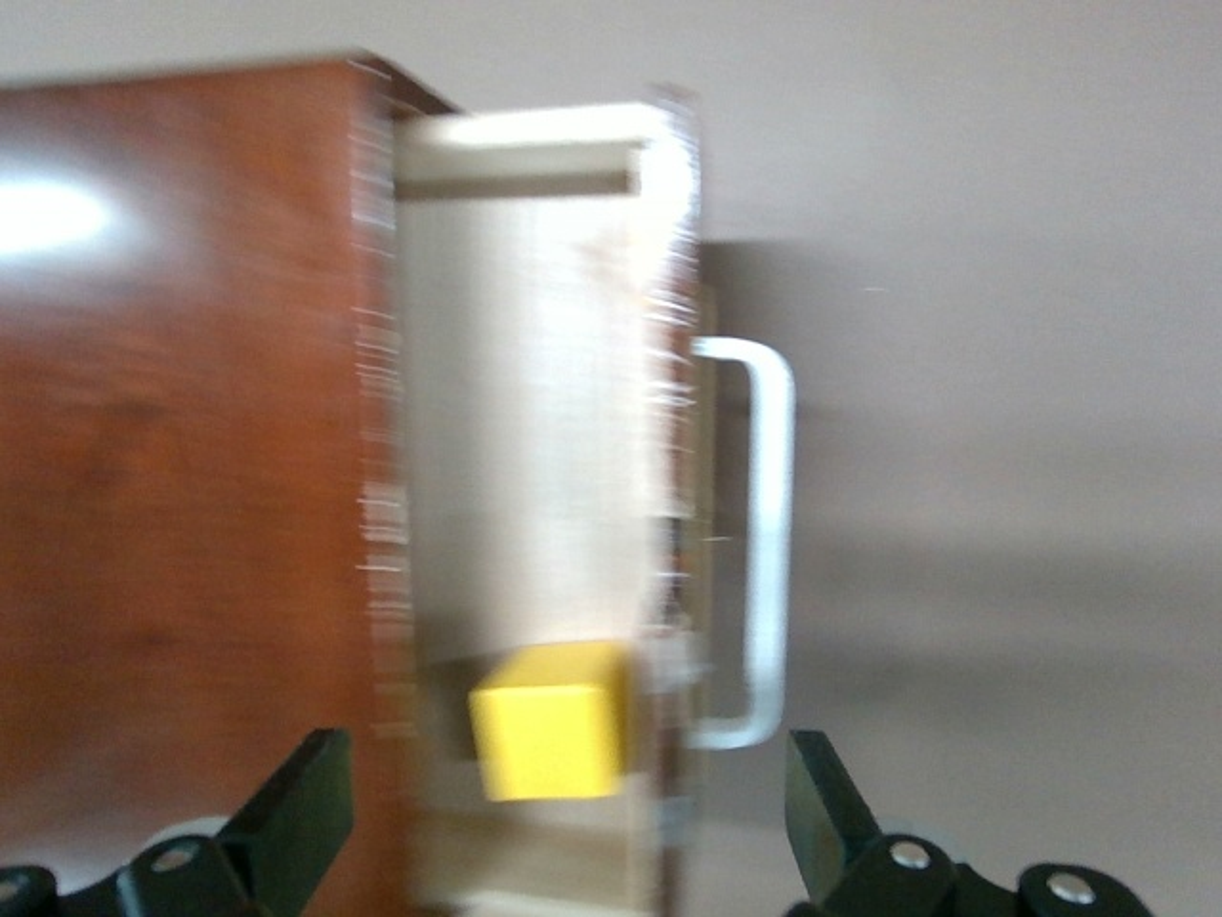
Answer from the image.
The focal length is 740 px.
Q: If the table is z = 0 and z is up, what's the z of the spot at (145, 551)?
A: 0.209 meters
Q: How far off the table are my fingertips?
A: 0.286 meters
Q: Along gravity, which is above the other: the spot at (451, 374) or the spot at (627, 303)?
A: the spot at (451, 374)
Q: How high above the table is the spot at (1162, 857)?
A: 0.000 meters
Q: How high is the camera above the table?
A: 0.431 meters
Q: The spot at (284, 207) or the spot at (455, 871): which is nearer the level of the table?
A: the spot at (455, 871)
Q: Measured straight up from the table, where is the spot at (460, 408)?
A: 0.158 meters
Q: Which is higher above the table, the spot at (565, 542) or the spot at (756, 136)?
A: the spot at (565, 542)
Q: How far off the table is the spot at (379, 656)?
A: 0.208 meters
